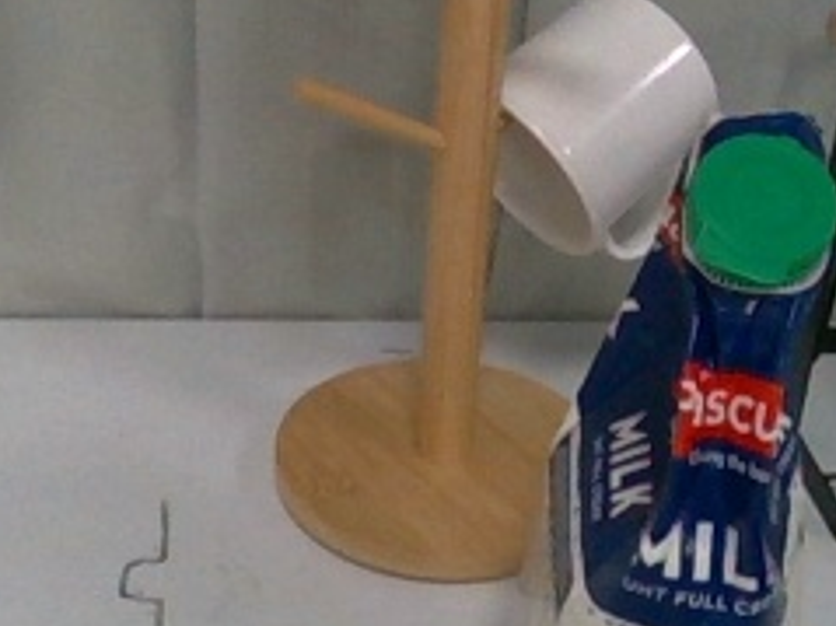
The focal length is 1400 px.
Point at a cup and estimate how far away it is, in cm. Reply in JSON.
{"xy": [610, 96], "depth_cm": 44.7}
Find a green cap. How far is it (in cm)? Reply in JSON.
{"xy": [764, 201], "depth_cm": 27.3}
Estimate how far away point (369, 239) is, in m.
0.586
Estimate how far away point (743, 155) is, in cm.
27.7
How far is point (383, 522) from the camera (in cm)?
48.4
